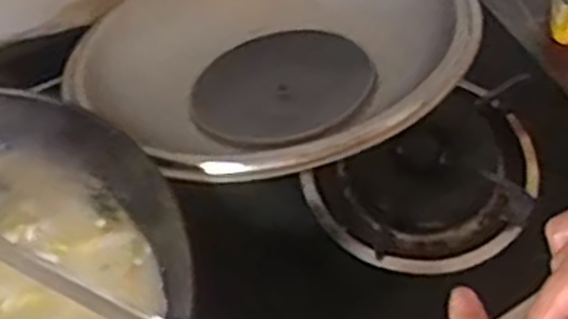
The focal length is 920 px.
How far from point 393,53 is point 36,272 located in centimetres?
37.5

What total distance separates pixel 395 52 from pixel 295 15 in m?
0.098

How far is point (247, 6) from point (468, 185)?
0.846 feet

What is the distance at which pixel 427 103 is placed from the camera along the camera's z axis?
673mm

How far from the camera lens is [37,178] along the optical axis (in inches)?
27.49

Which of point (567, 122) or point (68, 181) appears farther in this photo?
point (567, 122)

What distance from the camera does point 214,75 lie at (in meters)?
0.825

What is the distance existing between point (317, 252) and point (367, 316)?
77 mm

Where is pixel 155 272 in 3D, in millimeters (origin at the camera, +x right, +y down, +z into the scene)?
(-90, 80, 666)

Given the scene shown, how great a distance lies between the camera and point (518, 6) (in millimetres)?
936

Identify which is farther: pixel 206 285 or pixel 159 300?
pixel 206 285

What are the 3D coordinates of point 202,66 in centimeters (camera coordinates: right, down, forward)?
(-7.2, -8.3, 82.6)

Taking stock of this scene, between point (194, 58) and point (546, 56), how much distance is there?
0.350 m

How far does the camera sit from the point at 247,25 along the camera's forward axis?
2.753 ft

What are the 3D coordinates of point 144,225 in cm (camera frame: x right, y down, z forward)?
(-9.9, 4.7, 67.4)

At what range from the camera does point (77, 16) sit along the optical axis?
85.9cm

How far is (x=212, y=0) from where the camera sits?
2.749 ft

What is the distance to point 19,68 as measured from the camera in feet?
2.778

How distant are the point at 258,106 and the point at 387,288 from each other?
22.1 centimetres

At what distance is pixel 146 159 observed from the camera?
66.6 centimetres
